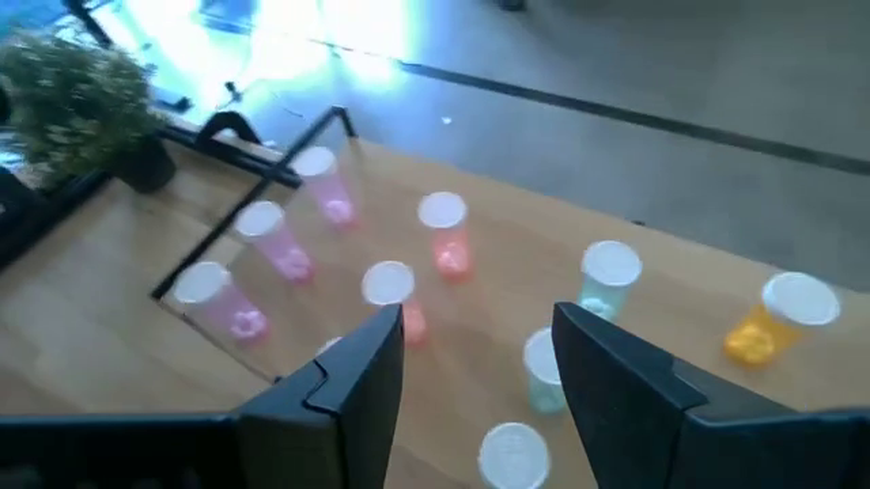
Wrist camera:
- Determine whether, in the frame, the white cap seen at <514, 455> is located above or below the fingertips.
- below
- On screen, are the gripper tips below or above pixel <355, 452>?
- above
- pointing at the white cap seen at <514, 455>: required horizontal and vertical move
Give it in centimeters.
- 1.7 centimeters to the right / 8.4 centimeters down
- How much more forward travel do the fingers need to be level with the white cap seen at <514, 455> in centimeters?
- 3.8 centimeters
